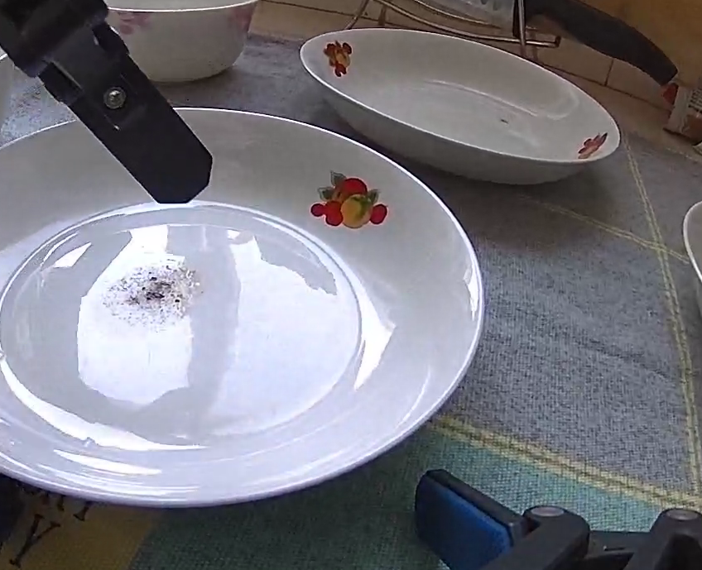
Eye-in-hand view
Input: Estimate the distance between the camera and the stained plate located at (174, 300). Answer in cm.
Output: 19.2 centimetres.
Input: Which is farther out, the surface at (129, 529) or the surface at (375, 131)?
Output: The surface at (375, 131).
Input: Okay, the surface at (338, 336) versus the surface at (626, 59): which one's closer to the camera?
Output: The surface at (338, 336).
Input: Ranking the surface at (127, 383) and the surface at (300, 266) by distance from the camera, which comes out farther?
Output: The surface at (300, 266).
